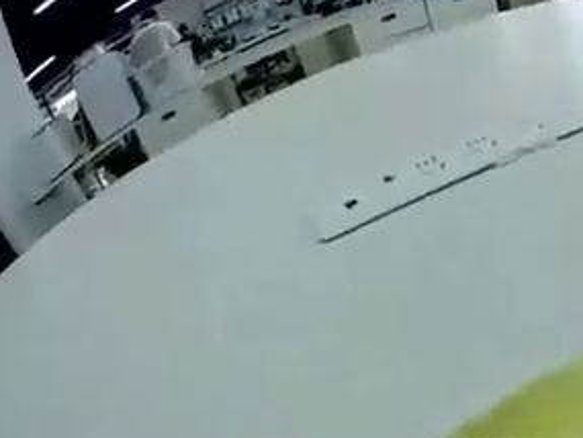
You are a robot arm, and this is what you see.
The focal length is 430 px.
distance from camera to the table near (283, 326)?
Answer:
The camera is 0.222 metres from the table near (283, 326).
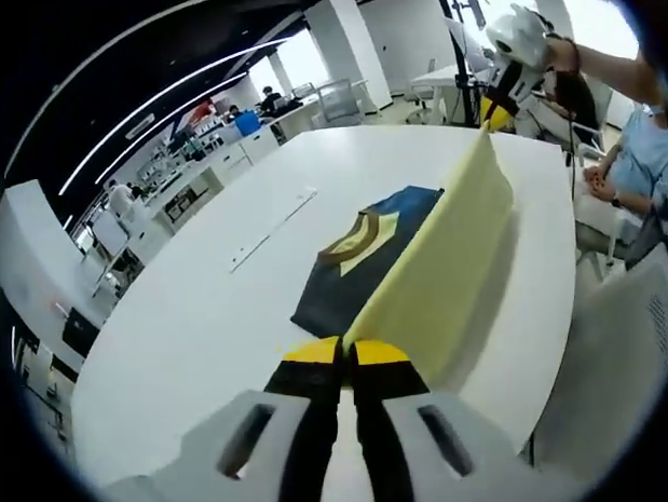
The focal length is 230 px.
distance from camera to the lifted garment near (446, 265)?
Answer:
The camera is 0.155 metres from the lifted garment near (446, 265).
